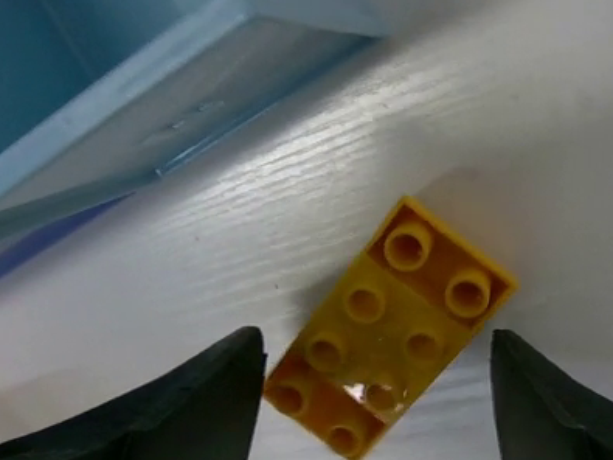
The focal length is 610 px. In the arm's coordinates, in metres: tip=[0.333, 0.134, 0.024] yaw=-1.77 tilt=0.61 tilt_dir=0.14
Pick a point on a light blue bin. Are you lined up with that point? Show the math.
Light blue bin: at (79, 41)
Spot straight below the gripper: (374, 344)
Gap right in the picture: about -0.073 m
Gap up in the picture: about 0.071 m
Picture right, in the arm's axes = (cos(yaw), sin(yaw)) = (cos(-1.77), sin(-1.77)) = (-0.198, -0.980)
Picture up, in the arm's axes = (-sin(yaw), cos(yaw)) = (0.980, -0.198)
Move = gap right * picture right + gap up * picture up = -0.073 * (-0.198, -0.980) + 0.071 * (0.980, -0.198) = (0.084, 0.057) m
Goal = tip + move = (0.333, 0.134) + (0.084, 0.057) = (0.417, 0.191) m
Distance to move = sqrt(0.084^2 + 0.057^2) = 0.102 m
Lined up (within 0.02 m)? 0.102 >= 0.02, so no
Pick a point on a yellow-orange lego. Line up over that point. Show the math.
Yellow-orange lego: at (413, 297)
Spot straight below the gripper: (374, 344)
Gap right in the picture: about 0.012 m
Gap up in the picture: about 0.017 m
Picture right, in the arm's axes = (cos(yaw), sin(yaw)) = (cos(-1.77), sin(-1.77)) = (-0.198, -0.980)
Picture up, in the arm's axes = (-sin(yaw), cos(yaw)) = (0.980, -0.198)
Move = gap right * picture right + gap up * picture up = 0.012 * (-0.198, -0.980) + 0.017 * (0.980, -0.198) = (0.014, -0.015) m
Goal = tip + move = (0.333, 0.134) + (0.014, -0.015) = (0.347, 0.119) m
Distance to move = sqrt(0.014^2 + (-0.015)^2) = 0.021 m
Lined up already (within 0.02 m)? 0.021 >= 0.02, so no
